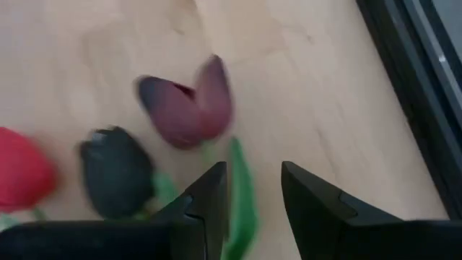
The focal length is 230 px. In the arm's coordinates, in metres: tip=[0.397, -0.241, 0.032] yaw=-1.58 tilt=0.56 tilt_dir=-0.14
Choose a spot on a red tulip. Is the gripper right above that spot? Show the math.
Red tulip: at (190, 112)
Spot straight below the gripper: (247, 171)
Error right in the image ≈ -0.031 m
Error up in the image ≈ 0.027 m
Image right, in the arm's axes = (cos(yaw), sin(yaw)) = (cos(-1.58), sin(-1.58)) = (-0.009, -1.000)
Image up, in the arm's axes = (-sin(yaw), cos(yaw)) = (1.000, -0.009)
Move = error right · image right + error up · image up = -0.031 · (-0.009, -1.000) + 0.027 · (1.000, -0.009) = (0.027, 0.031) m
Goal = tip + move = (0.397, -0.241) + (0.027, 0.031) = (0.424, -0.210) m
Length of the move = √(0.027² + 0.031²) = 0.041 m
Lined up (within 0.02 m)? 0.041 ≥ 0.02, so no
